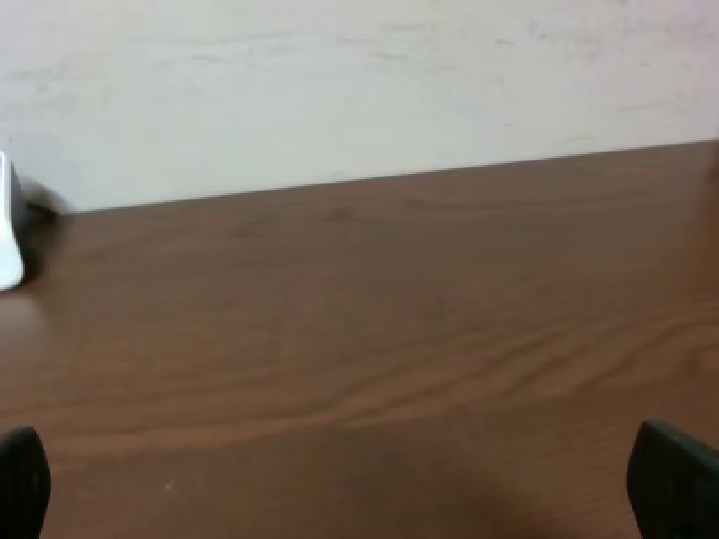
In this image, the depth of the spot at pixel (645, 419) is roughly 0.303 m.
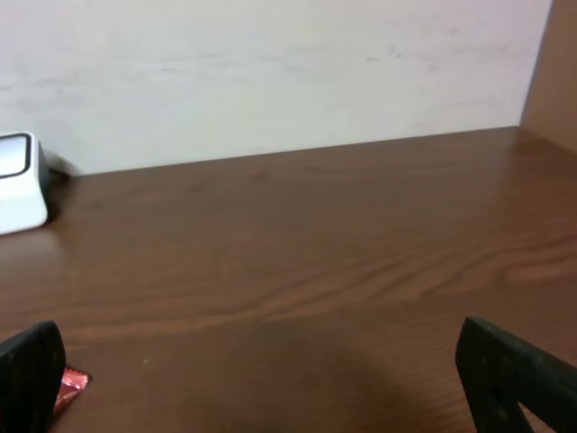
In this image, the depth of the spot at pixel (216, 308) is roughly 0.321 m.
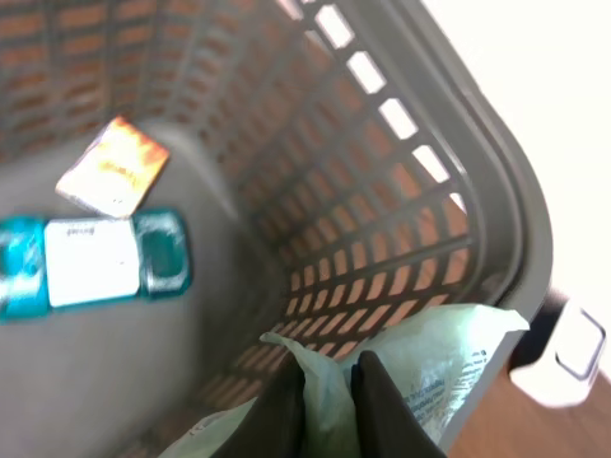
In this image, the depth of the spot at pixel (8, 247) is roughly 0.289 m.
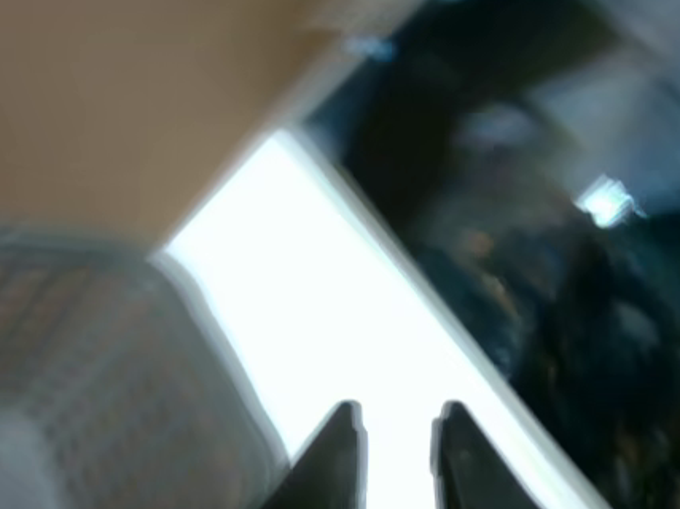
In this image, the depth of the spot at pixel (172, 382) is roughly 0.497 m.
